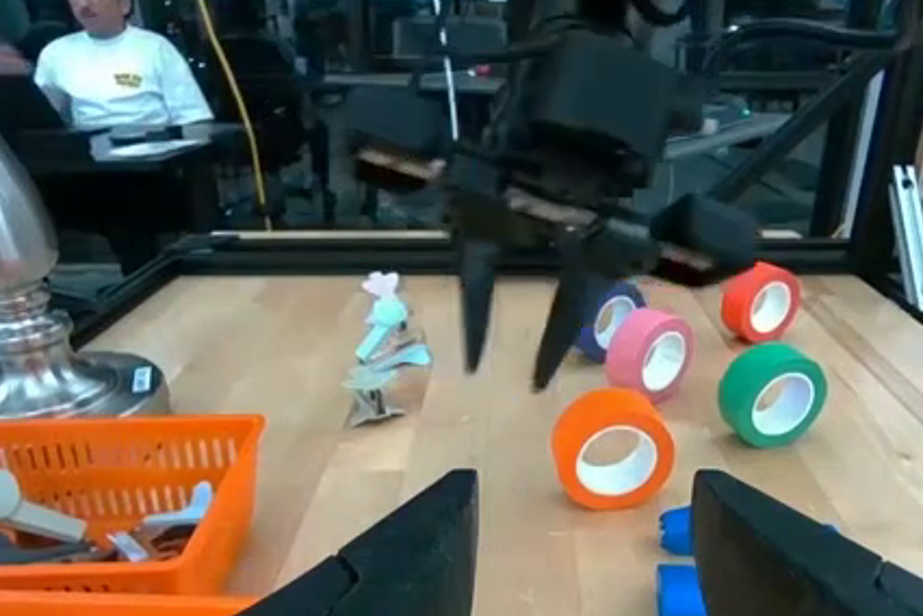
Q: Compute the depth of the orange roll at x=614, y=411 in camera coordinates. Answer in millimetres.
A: 363
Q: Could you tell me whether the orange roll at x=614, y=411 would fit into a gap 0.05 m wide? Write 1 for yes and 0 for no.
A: 0
